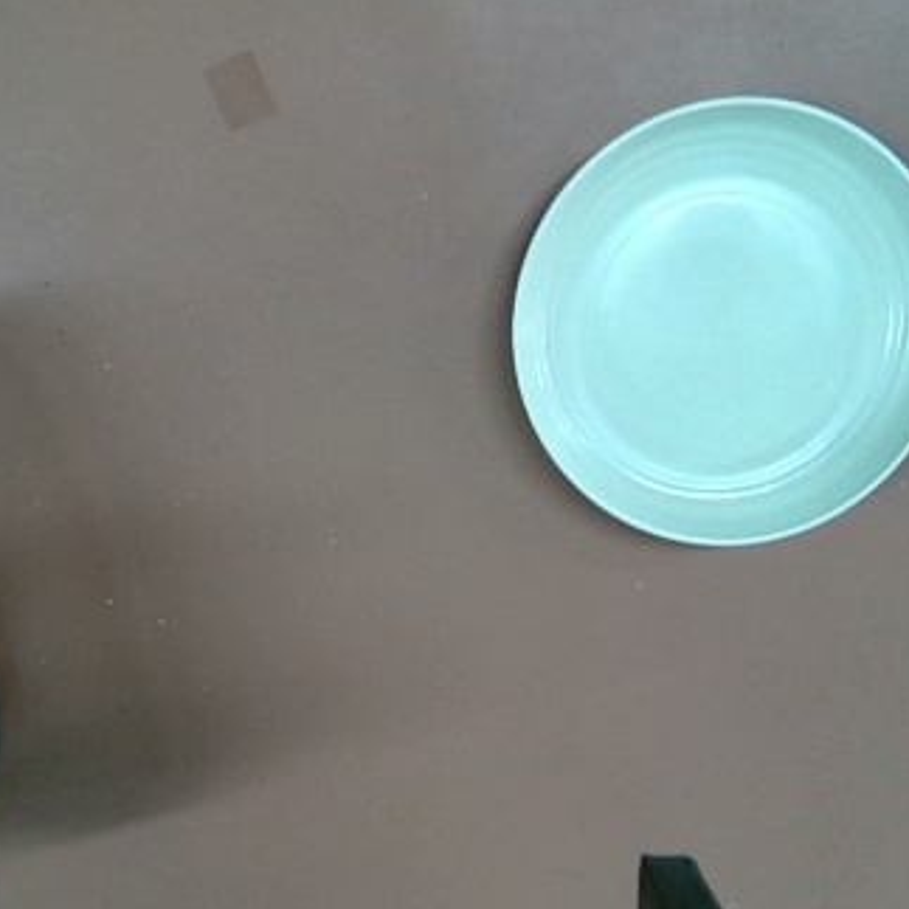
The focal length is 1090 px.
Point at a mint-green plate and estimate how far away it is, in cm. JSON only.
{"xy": [735, 305], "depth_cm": 50.2}
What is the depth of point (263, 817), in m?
0.565
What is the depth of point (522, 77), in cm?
48.9
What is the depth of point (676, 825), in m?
0.560
